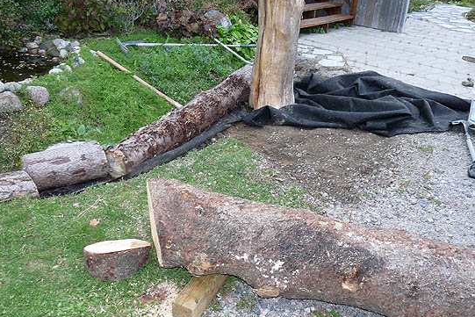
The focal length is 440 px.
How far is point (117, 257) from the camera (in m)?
1.82
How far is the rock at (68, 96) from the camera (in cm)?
338.0
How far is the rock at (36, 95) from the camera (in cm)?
332.0
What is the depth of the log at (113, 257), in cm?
189.2
